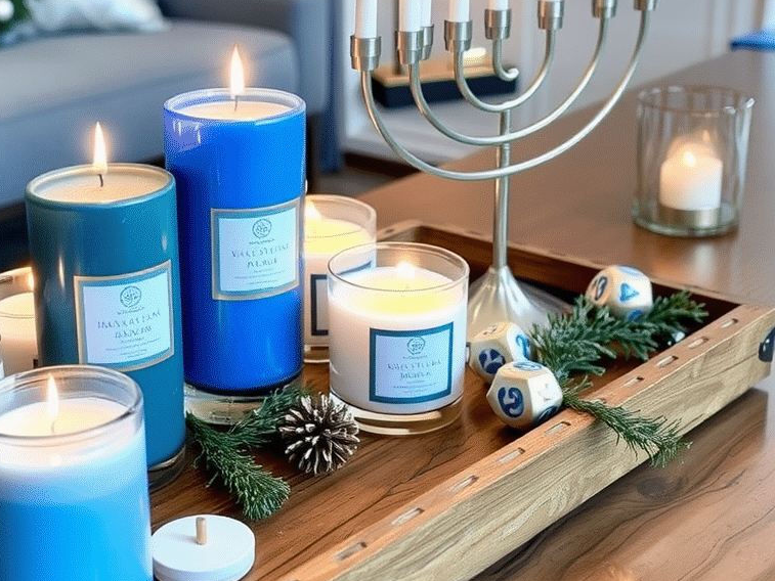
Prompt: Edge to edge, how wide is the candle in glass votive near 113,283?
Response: I'd estimate 6.0 cm.

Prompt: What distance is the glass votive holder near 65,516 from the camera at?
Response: The camera is 68.4 cm from the glass votive holder near 65,516.

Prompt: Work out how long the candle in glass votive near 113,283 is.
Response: It's 14.9 cm long.

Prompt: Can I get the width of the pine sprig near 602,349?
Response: Around 7.9 cm, I'd say.

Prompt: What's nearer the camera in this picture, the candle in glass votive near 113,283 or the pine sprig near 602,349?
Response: The candle in glass votive is closest.

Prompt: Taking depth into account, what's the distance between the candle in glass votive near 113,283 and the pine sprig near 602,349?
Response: ~28.0 cm

